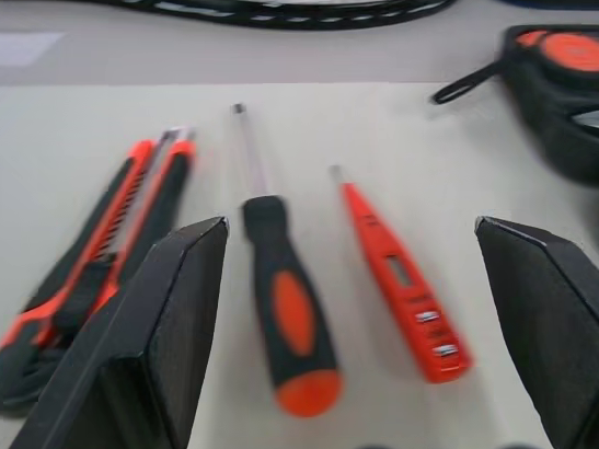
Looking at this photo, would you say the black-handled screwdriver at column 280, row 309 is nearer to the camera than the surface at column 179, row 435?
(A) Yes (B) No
(B) No
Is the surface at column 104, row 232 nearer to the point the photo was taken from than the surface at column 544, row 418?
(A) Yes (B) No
(B) No
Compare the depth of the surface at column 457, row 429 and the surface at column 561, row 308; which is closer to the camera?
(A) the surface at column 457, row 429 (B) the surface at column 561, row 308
(B) the surface at column 561, row 308
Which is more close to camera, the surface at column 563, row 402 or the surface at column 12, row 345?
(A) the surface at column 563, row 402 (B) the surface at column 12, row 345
(A) the surface at column 563, row 402
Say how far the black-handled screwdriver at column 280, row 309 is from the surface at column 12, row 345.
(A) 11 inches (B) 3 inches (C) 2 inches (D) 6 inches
(B) 3 inches
